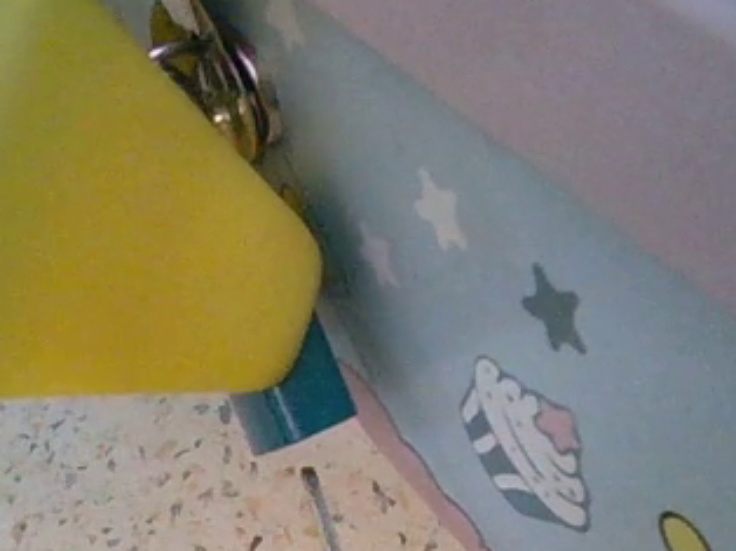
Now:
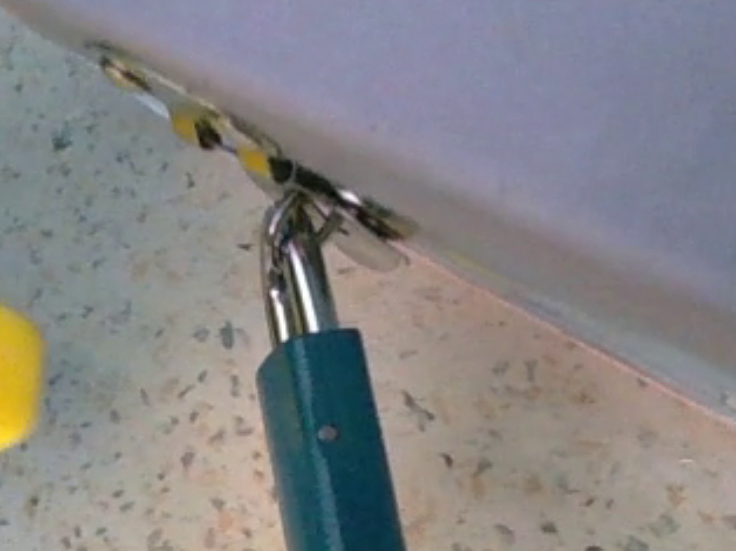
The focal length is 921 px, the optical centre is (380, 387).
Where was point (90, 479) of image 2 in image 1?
[80, 514]
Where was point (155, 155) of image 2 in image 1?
hidden
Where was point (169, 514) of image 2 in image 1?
out of view
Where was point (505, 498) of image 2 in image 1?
out of view
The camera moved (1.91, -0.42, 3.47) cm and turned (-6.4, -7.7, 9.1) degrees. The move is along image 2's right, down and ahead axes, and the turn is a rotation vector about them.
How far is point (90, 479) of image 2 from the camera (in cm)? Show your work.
Same point in image 1: (80, 514)
Lens distortion: small
Without the rotation = (80, 514) rotated by (6.4, 7.7, -9.1) degrees = (229, 442)
Parallax in x = 229 − 90 = 139 px
Pixels from centre = 229 − 380 = -151 px
Depth = (focal length × move right − pixels from centre × move ahead) / parallax = (921 × 1.91 − (-151) × 3.47) / 139 = (1759.11 − (-523.97)) / 139 = 2283.08 / 139 = 16.4 cm
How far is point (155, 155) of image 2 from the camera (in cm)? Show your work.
Same point in image 1: hidden, so can't triangulate
Depth ≈ 17.8 cm
